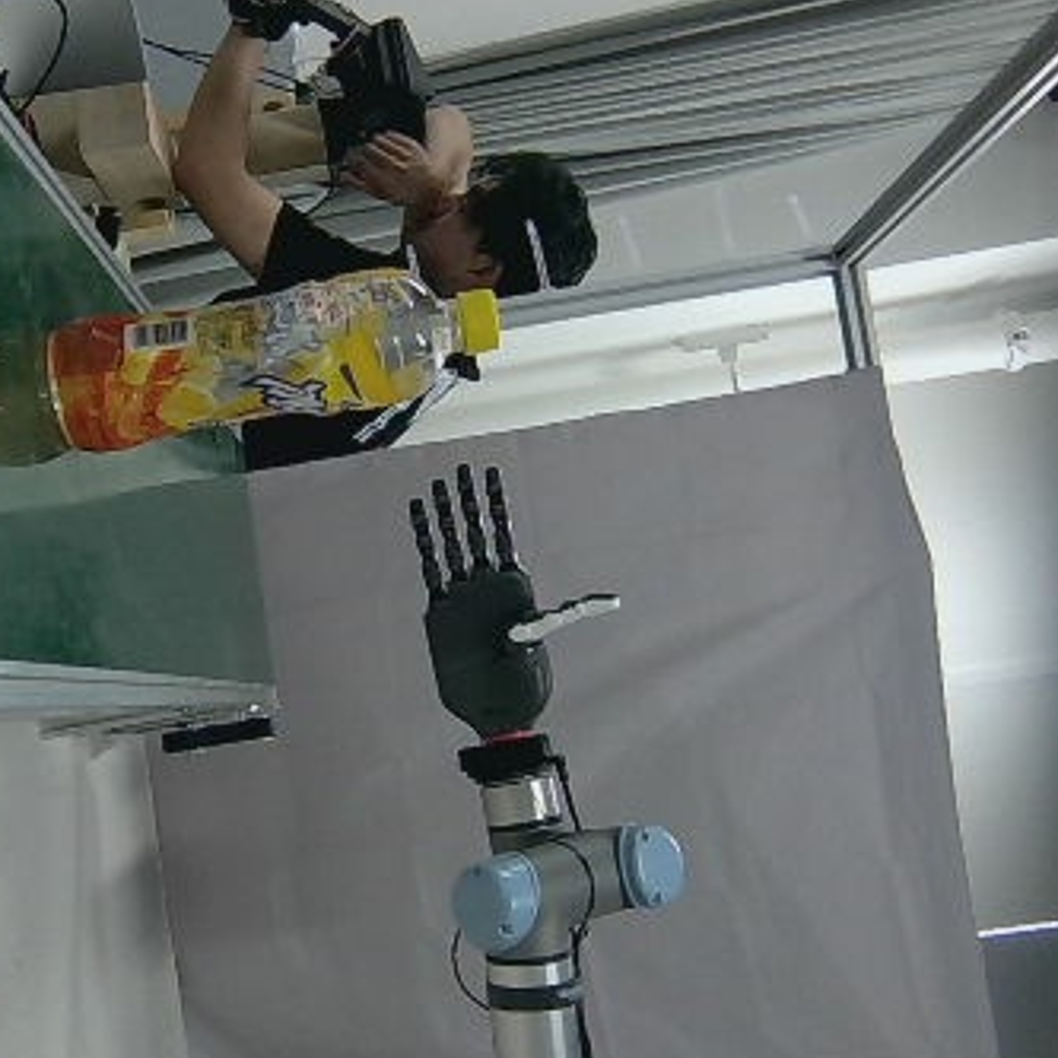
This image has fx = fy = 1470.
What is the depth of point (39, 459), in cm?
67.0
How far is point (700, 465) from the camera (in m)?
1.729
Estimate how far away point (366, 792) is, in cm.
173.5
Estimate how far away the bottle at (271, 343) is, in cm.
75.4
